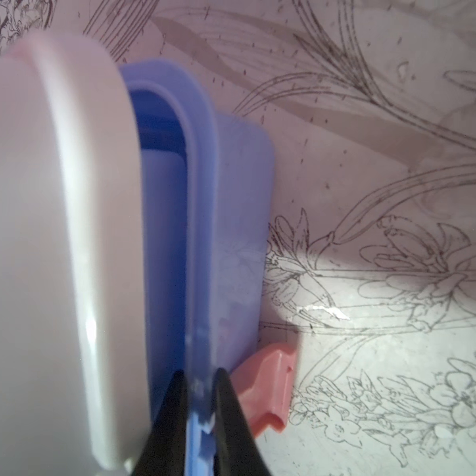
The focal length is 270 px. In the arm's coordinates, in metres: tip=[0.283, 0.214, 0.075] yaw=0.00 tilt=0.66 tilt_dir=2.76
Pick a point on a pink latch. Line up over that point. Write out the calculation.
Pink latch: at (267, 378)
Spot straight below the gripper: (200, 386)
Offset right in the picture ≈ 0.010 m
Offset up in the picture ≈ -0.020 m (measured parallel to the ground, though from here the point appears above the landing spot)
Picture right, in the arm's axes = (cos(yaw), sin(yaw)) = (cos(0.00), sin(0.00)) = (1.000, 0.000)
Picture up, in the arm's axes = (-sin(yaw), cos(yaw)) = (0.000, 1.000)
Move = offset right × picture right + offset up × picture up = 0.010 × (1.000, 0.000) + (-0.020) × (0.000, 1.000) = (0.010, -0.020) m
Goal = tip + move = (0.283, 0.214) + (0.010, -0.020) = (0.293, 0.194) m
Length of the move = √(0.010² + (-0.020)²) = 0.022 m
Lined up already (within 0.02 m)? 0.022 ≥ 0.02, so no
